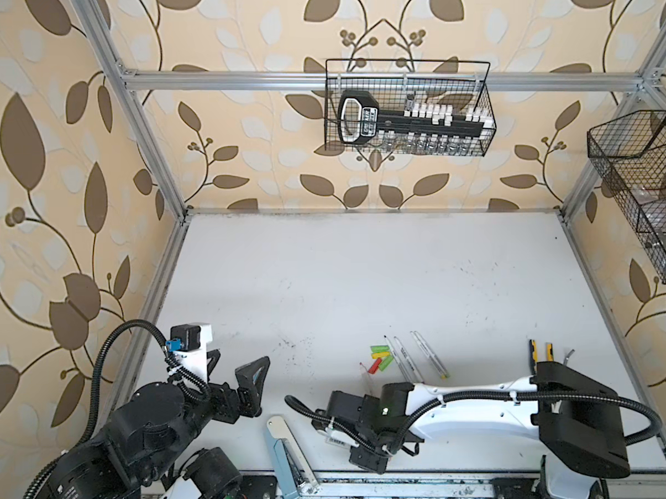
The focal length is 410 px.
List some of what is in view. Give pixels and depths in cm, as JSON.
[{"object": "blue white stapler", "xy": [296, 478], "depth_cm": 75.3}]
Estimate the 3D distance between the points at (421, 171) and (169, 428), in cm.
92.9
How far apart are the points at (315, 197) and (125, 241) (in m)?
0.529
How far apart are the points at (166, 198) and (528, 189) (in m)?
1.084
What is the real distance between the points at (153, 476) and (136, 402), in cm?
10.6
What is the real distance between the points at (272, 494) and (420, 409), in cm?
40.4
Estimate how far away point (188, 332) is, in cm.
52.8
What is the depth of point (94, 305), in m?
0.898
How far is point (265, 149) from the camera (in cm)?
111.1
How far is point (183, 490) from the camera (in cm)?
63.6
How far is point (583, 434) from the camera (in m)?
0.436
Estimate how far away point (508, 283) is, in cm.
107.2
